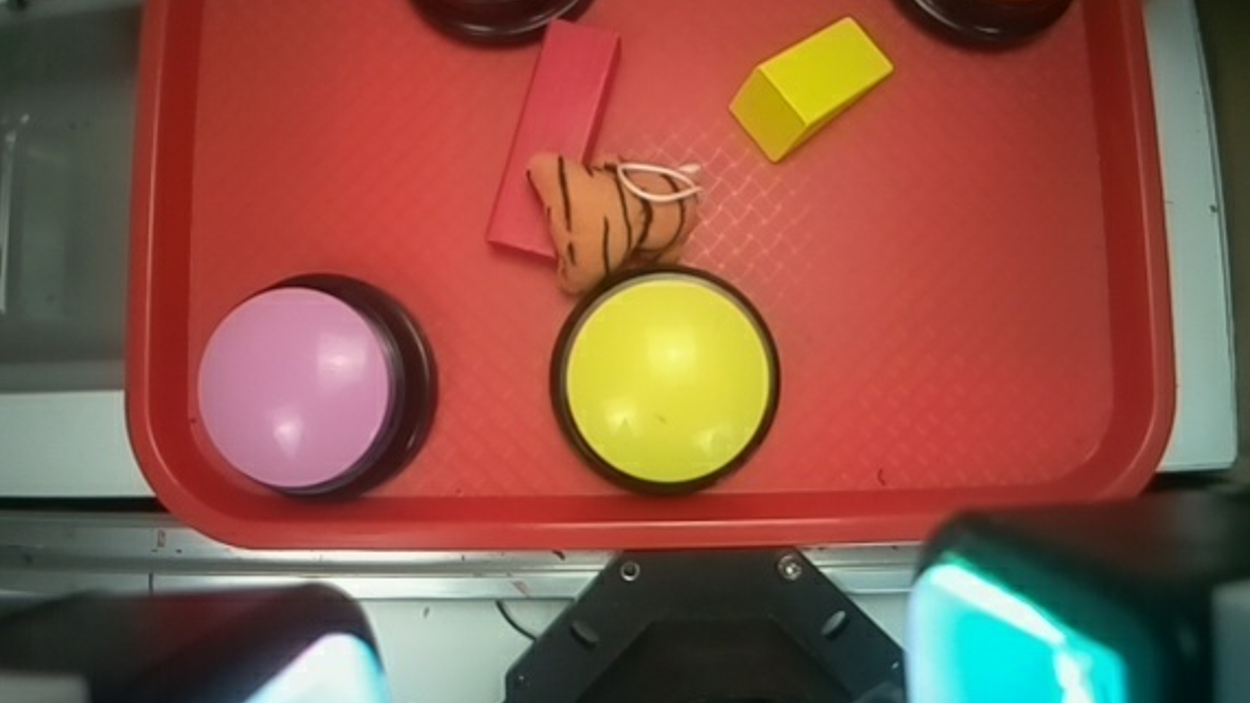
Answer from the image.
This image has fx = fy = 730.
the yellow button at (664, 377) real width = 0.079 m
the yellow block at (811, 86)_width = 0.032 m
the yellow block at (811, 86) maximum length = 0.063 m
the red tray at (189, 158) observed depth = 0.287 m
